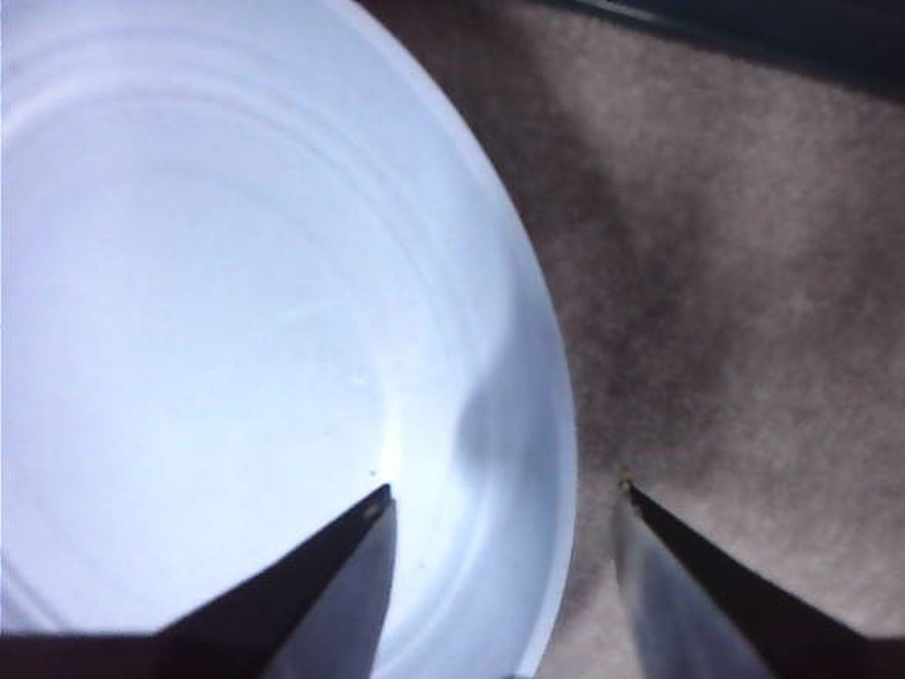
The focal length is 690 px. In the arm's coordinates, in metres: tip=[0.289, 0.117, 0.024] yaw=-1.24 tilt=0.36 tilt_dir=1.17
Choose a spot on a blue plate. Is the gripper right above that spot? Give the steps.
Blue plate: pixel (233, 309)
Where the gripper would land: (512, 493)
Gap right in the picture ~ -0.065 m
Gap up in the picture ~ 0.035 m
Picture right, in the arm's axes = (cos(yaw), sin(yaw)) = (cos(-1.24), sin(-1.24)) = (0.325, -0.946)
Picture up, in the arm's axes = (-sin(yaw), cos(yaw)) = (0.946, 0.325)
Move = gap right * picture right + gap up * picture up = -0.065 * (0.325, -0.946) + 0.035 * (0.946, 0.325) = (0.012, 0.073) m
New position = tip + move = (0.289, 0.117) + (0.012, 0.073) = (0.301, 0.190) m
Length of the move = sqrt(0.012**2 + 0.073**2) = 0.074 m
Lined up (within 0.02 m)? 0.074 >= 0.02, so no
